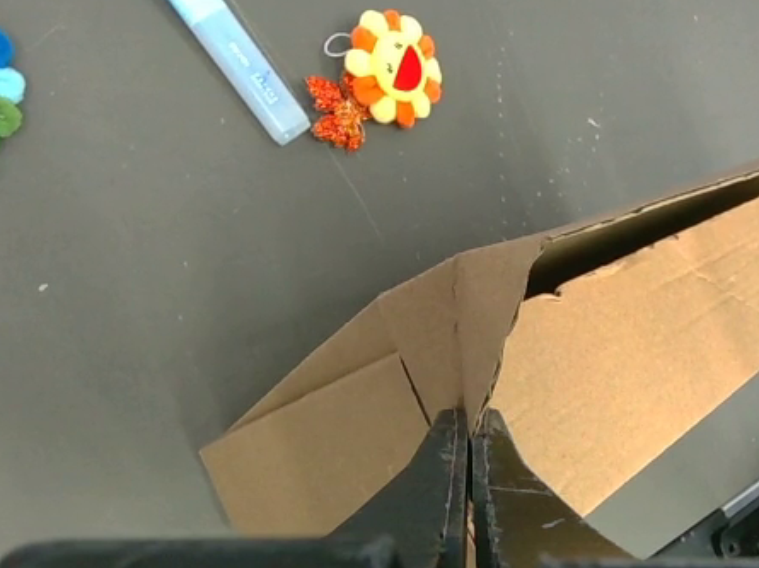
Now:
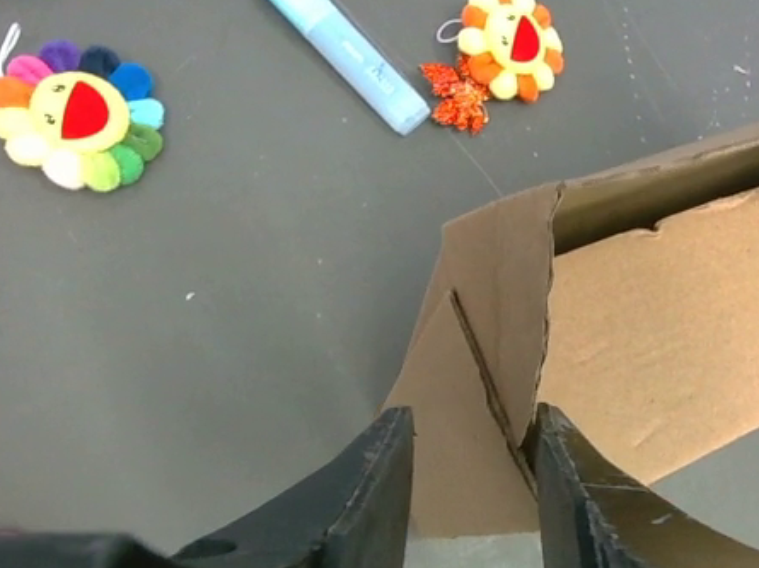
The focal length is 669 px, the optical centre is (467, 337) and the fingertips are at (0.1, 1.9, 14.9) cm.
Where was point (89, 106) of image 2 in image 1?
out of view
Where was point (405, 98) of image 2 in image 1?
[287, 108]
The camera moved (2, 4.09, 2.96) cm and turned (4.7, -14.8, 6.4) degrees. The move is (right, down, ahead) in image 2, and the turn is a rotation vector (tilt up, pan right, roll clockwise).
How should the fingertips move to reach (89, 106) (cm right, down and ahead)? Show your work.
In image 1: out of view, so can't triangulate
Depth by eye ≈ 30.3 cm
Right of the camera ≈ -17.4 cm
Down from the camera ≈ -10.6 cm
Offset = (right, down, depth) − fingertips = (-17.4, -10.6, 30.3) − (0.1, 1.9, 14.9) = (-17.5, -12.5, 15.4) cm
Would the fingertips close on that exact spot? no
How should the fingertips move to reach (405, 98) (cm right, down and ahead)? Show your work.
In image 1: (287, 108)
Lens distortion: small
With the camera's turn undone = (287, 108) rotated by (-4.7, 14.8, -6.4) degrees = (446, 186)
Shift in y = 186 − 98 = 88 px
Pixels from centre = 186 − 337 = -151 px
Depth = (focal length × move down − pixels from centre × move ahead) / shift = (669 × 4.09 − (-151) × 2.96) / 88 = (2736.21 − (-446.96)) / 88 = 3183.17 / 88 = 36.2 cm
Right of the camera = (x − centre x) × depth / focal length = (405 − 467) × 36.2 / 669 = -3.4 cm
Down from the camera = (y − centre y) × depth / focal length = (98 − 337) × 36.2 / 669 = -12.9 cm
Offset = (right, down, depth) − fingertips = (-3.4, -12.9, 36.2) − (0.1, 1.9, 14.9) = (-3.5, -14.8, 21.3) cm
Would the fingertips close on that exact spot? no
